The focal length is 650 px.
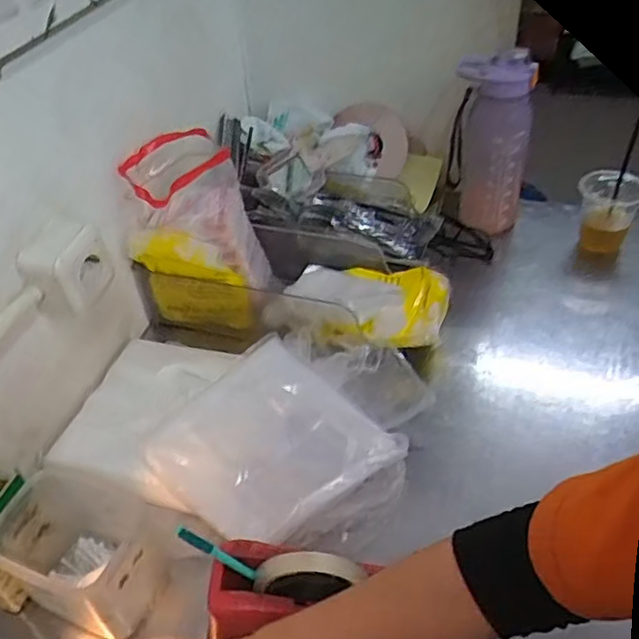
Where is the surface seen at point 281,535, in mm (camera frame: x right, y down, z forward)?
(-35, 199, 596)

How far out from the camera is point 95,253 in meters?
0.681

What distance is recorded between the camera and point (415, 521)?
0.708m

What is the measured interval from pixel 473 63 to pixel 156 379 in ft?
1.856

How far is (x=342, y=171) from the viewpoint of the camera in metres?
0.951

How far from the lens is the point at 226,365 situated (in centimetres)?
77.0

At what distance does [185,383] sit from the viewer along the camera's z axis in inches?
30.30

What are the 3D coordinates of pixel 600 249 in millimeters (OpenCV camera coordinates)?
(398, -99, 917)

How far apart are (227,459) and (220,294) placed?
0.720ft

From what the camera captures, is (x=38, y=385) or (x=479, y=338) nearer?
(x=38, y=385)

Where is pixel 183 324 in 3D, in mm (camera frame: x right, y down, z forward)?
(-185, 7, 876)

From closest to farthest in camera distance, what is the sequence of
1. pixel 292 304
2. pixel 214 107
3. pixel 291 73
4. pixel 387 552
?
pixel 387 552
pixel 292 304
pixel 291 73
pixel 214 107

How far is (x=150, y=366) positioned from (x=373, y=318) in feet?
0.909

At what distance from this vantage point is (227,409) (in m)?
0.714

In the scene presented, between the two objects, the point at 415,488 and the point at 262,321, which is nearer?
the point at 415,488

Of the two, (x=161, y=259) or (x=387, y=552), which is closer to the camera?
(x=387, y=552)

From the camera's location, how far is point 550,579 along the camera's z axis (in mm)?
390

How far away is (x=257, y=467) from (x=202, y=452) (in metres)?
0.060

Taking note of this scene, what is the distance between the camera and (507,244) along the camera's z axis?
0.949m

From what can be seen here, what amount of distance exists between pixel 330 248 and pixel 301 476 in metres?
0.341

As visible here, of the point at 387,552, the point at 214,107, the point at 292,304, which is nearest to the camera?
the point at 387,552

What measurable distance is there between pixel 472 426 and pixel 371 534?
0.173 m

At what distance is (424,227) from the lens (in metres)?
0.907
